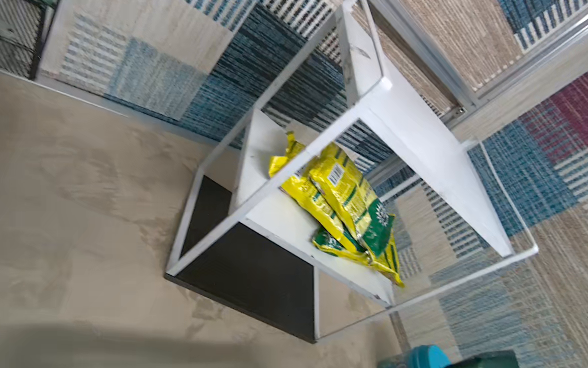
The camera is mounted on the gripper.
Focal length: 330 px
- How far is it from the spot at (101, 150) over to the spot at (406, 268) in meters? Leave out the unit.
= 0.751
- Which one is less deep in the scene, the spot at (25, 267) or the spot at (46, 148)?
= spot at (25, 267)
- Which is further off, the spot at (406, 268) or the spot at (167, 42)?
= spot at (406, 268)
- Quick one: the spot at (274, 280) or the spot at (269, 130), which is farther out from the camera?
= spot at (274, 280)
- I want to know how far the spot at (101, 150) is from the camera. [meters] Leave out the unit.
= 0.504
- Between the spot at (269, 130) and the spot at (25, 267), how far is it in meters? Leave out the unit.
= 0.332
